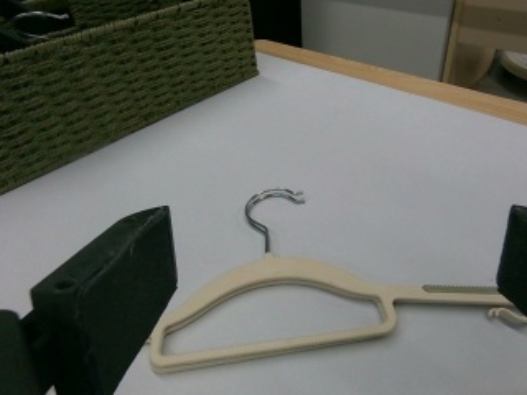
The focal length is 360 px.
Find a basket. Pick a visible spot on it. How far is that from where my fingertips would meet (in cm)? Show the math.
Where the fingertips would meet: pixel (332, 218), depth ≈ 11.2 cm
Basket: pixel (56, 97), depth ≈ 36.2 cm
Forward = object depth - fingertip depth = 36.2 - 11.2 = 25.0 cm
Right of the fingertips ≈ -26.1 cm
Down from the fingertips ≈ -10.8 cm
Distance = √(forward² + right² + down²) = √(25.0² + (-26.1)² + (-10.8)²) = 37.7 cm
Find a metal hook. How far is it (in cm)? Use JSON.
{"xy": [279, 193], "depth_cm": 33.2}
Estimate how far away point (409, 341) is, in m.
0.219
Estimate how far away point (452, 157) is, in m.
0.356
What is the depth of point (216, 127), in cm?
43.3
